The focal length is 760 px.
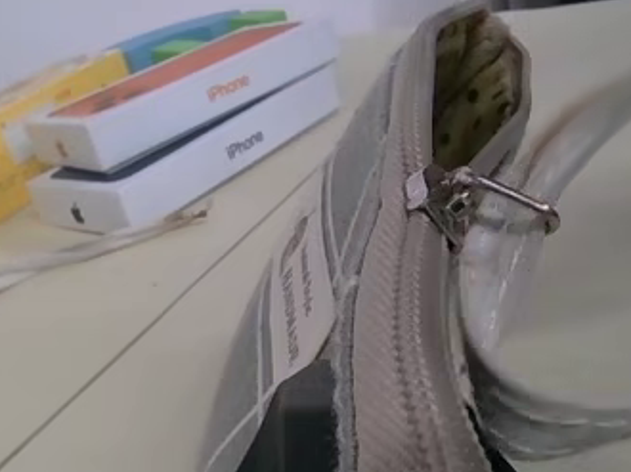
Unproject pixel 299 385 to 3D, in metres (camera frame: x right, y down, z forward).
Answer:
(-0.002, 0.016, 0.080)

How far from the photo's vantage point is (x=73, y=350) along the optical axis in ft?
0.961

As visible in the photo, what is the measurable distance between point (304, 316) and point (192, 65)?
0.367 metres

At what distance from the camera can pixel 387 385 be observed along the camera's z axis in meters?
0.064

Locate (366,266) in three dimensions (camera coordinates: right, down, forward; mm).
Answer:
(5, 3, 80)

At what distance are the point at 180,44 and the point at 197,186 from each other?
0.197 m

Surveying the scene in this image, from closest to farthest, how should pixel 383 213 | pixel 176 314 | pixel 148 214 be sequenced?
pixel 383 213 < pixel 176 314 < pixel 148 214

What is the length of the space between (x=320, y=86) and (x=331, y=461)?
17.03 inches

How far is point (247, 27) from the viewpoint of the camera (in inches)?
21.18

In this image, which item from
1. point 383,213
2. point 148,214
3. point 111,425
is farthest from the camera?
point 148,214

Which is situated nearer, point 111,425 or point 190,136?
point 111,425

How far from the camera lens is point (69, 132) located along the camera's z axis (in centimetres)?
40.9

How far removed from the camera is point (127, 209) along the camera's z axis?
0.379 metres

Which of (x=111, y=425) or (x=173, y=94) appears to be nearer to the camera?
(x=111, y=425)

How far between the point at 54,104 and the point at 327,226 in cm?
41.2

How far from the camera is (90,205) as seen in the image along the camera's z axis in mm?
396

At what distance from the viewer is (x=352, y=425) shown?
0.063 m

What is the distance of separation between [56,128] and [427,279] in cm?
38.3

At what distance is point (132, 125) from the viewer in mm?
404

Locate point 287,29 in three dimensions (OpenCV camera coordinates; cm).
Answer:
(-1.8, -12.6, 48.2)

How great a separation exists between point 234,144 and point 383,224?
353 mm

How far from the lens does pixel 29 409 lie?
261 millimetres

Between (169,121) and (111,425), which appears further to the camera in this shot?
(169,121)
